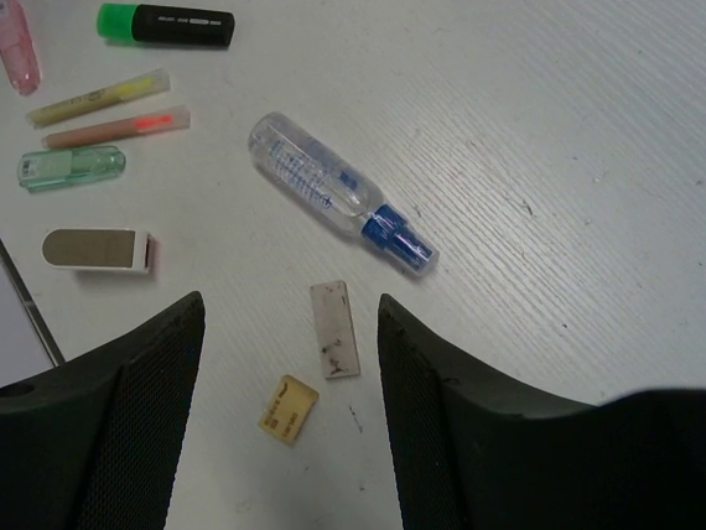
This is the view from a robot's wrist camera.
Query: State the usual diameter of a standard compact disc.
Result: A standard compact disc is 12 centimetres across.
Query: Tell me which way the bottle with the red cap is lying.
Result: The bottle's cap is blue, not red, and it lies diagonally with the cap pointing toward the lower right.
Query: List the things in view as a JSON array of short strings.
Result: ["clear bottle with blue top", "black marker with green cap", "yellow pen-like stick", "orange-red pen-like stick", "translucent green item", "translucent pink item", "white and grey-brown block", "off-white block", "small yellowish block", "dark gripper fingers", "pale tabletop"]
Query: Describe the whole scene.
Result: A pale, slightly scuffed tabletop is seen from above, with the dark fingers of a gripper reaching in from the bottom. A clear bottle with a blue top lies near the middle, with two small blocks that look like erasers below it. Pens, a black marker with a green cap and other small stationery-like items are spread along the left side.
Query: how far in front of the tool tip is the grey block @ 333,328, along the approach
Answer in centimeters. Just the number.
Result: 6.0
